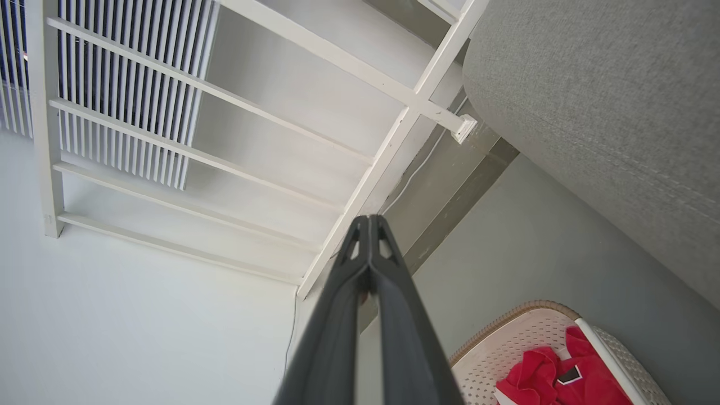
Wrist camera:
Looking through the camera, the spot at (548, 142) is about 23.6 centimeters away.
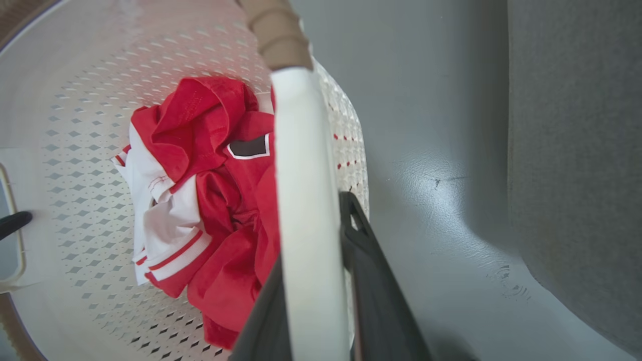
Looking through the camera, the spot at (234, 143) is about 19.0 centimeters away.
